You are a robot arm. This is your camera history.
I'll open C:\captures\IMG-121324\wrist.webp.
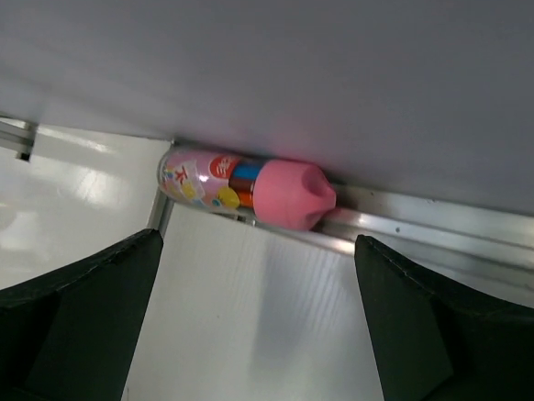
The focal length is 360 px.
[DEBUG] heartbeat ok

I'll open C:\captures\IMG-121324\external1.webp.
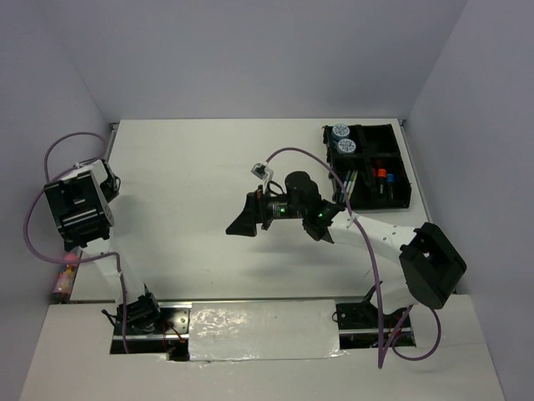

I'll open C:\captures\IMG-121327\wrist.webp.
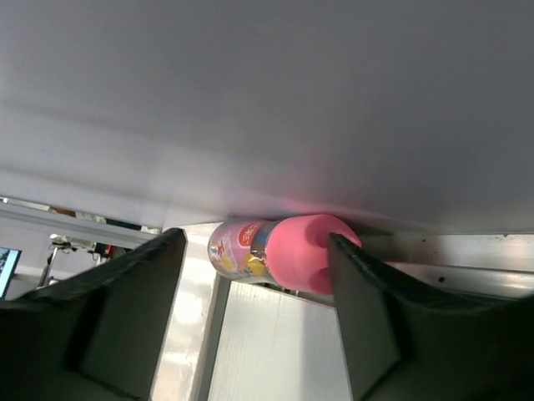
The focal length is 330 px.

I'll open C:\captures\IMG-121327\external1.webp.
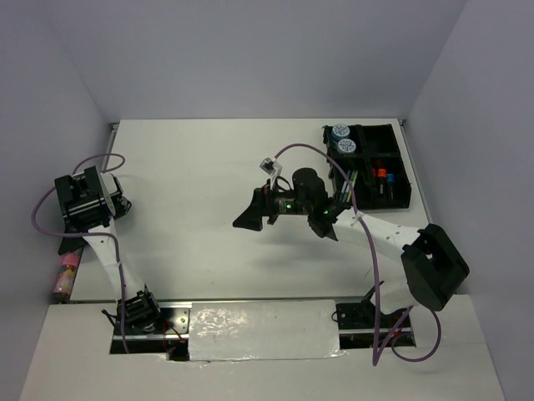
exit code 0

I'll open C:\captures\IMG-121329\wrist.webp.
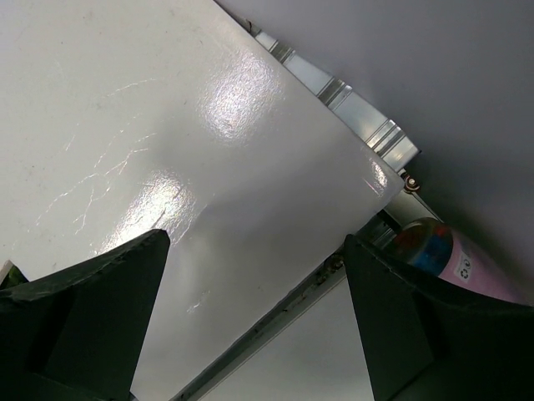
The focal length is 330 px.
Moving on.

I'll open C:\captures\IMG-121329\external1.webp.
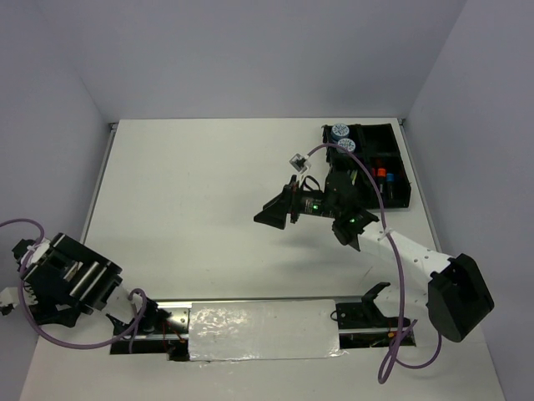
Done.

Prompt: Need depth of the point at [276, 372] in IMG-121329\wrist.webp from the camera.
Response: 0.179m

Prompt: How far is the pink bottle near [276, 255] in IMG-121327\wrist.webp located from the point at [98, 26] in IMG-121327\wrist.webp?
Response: 0.135m

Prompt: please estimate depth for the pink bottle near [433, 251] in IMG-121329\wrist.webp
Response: 0.129m

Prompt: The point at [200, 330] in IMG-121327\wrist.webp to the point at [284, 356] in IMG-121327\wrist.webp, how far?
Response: 0.120m

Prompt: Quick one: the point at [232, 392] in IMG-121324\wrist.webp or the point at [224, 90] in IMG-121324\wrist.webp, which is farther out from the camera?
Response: the point at [232, 392] in IMG-121324\wrist.webp

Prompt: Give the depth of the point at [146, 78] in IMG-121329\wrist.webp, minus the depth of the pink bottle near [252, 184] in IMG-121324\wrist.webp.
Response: -0.064m

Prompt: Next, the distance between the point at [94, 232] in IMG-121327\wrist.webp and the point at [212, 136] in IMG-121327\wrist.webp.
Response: 0.469m

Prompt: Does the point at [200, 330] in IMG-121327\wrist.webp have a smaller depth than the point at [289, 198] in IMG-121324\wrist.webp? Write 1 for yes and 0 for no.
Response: 0

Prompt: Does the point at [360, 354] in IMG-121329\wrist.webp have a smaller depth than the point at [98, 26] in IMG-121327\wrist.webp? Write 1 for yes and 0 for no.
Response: 0

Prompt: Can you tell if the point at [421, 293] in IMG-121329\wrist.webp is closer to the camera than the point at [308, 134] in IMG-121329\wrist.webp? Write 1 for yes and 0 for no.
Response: 1

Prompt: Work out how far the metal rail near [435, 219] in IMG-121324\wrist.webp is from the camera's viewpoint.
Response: 0.194m

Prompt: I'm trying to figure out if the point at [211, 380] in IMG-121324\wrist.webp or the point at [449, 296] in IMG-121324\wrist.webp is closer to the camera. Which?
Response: the point at [449, 296] in IMG-121324\wrist.webp

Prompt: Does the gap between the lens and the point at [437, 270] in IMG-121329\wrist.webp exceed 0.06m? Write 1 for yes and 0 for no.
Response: 1

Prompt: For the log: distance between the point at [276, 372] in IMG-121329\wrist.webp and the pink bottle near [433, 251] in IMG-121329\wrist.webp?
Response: 0.109m

